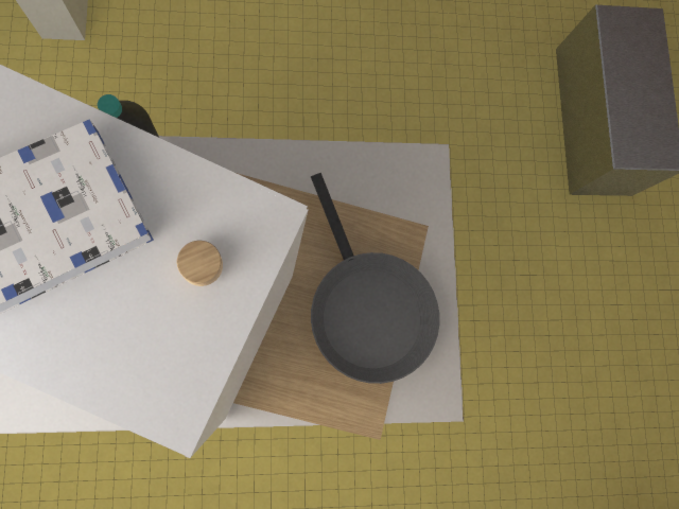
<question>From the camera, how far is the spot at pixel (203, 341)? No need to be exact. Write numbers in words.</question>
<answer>Six hundred fourteen millimetres</answer>
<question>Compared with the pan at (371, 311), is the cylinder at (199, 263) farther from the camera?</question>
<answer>No</answer>
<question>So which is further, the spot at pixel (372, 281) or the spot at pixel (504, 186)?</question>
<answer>The spot at pixel (504, 186)</answer>
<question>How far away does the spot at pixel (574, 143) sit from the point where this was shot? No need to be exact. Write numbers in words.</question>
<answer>Two thousand one hundred ten millimetres</answer>
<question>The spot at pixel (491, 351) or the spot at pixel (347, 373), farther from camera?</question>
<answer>The spot at pixel (491, 351)</answer>
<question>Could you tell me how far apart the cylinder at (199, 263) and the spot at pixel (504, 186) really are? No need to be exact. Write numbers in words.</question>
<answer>One thousand seven hundred ten millimetres</answer>
